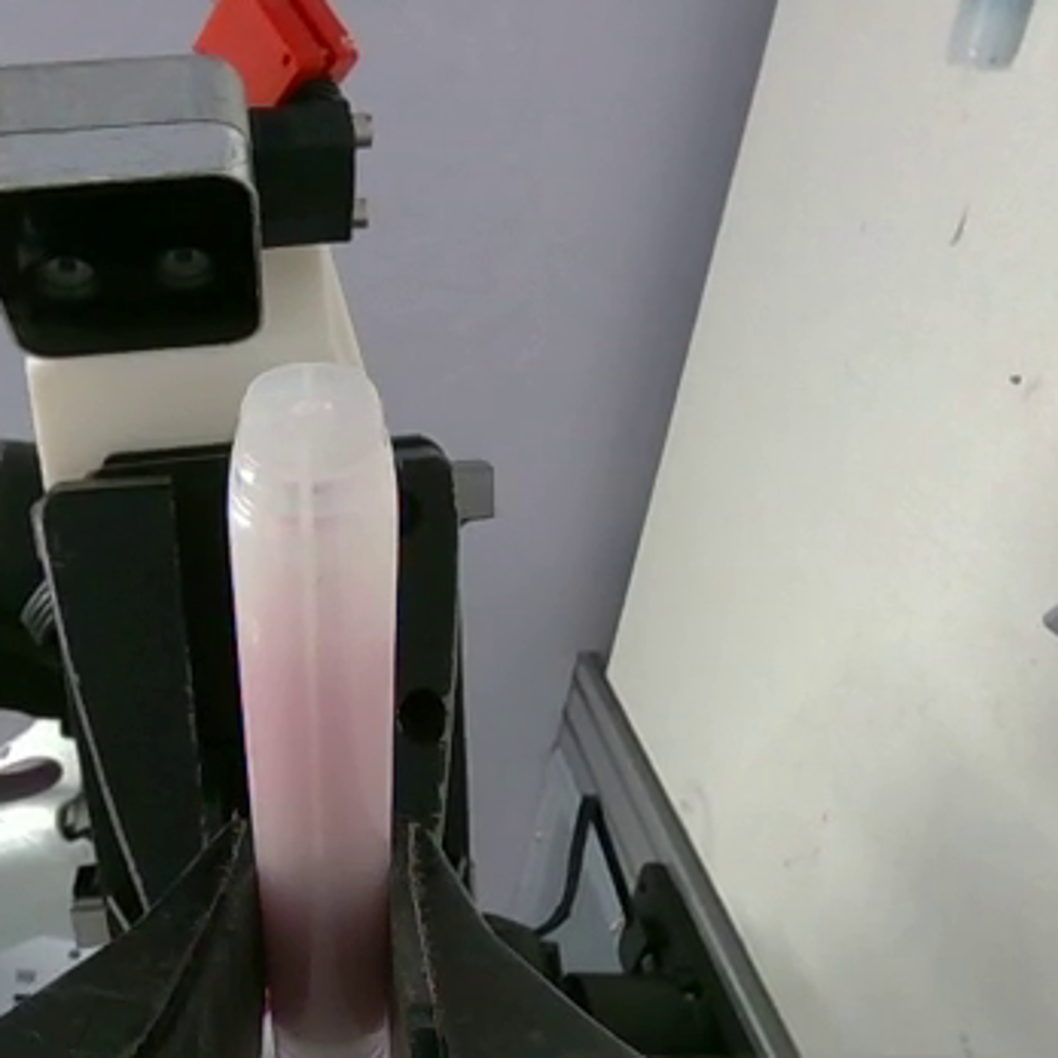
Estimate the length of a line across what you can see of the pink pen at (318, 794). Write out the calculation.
Physical size: about 1.4 cm
Edges: (251, 794), (391, 794)
Size in the image = 391 - 251 = 140 px
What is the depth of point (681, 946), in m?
0.593
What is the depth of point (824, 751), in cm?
49.2
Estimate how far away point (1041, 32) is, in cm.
38.2
